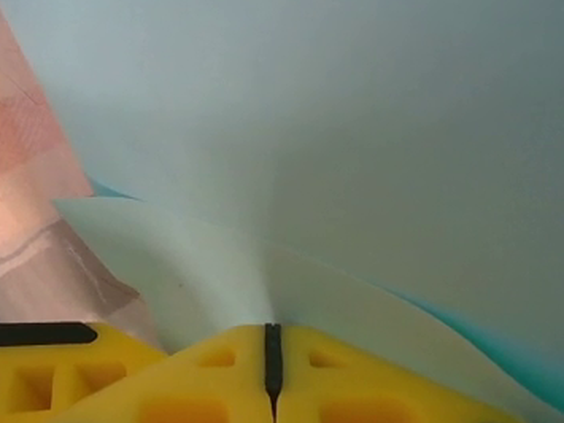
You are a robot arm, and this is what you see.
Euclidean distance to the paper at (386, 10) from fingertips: 6.1 centimeters
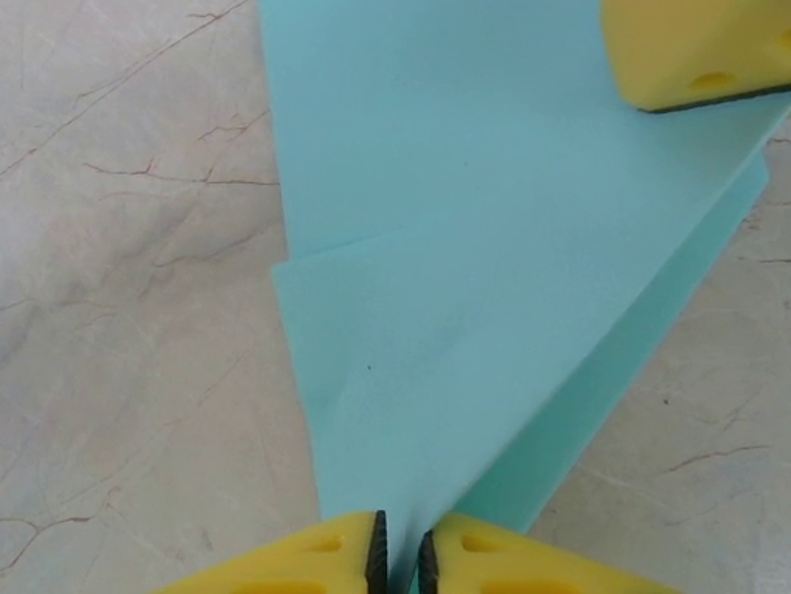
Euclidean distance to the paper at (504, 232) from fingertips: 5.9 centimeters
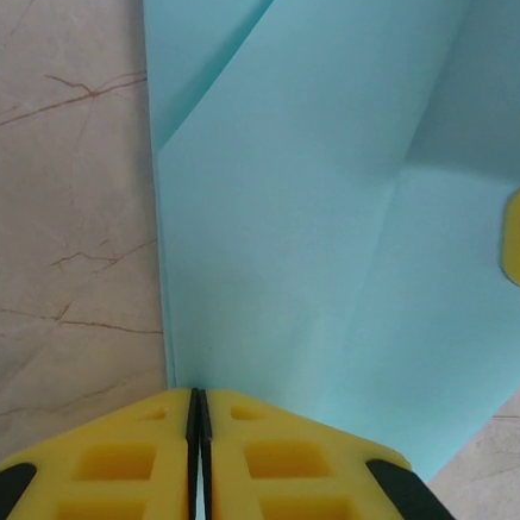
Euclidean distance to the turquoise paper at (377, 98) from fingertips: 7.3 centimeters
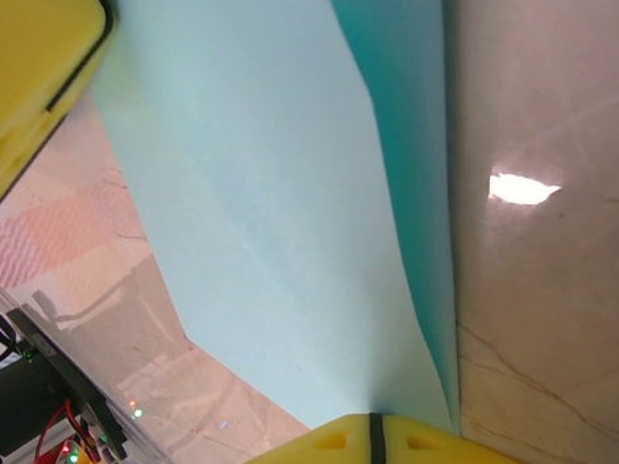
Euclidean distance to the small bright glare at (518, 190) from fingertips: 6.0 centimeters
